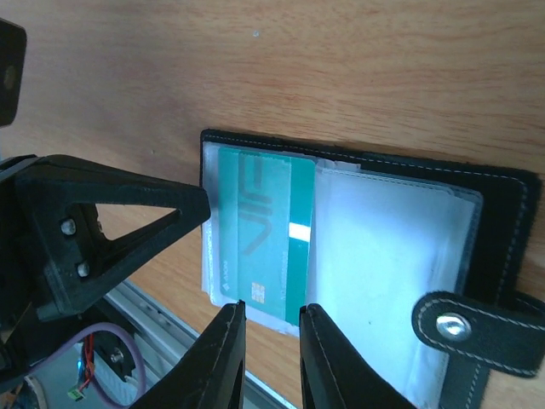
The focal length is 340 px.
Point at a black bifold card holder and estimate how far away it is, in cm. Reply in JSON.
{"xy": [410, 246], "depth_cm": 12.1}
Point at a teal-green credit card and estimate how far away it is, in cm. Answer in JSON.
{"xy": [266, 195], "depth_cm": 15.8}
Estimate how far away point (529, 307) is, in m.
0.11
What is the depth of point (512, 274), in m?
0.11
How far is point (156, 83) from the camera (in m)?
0.21
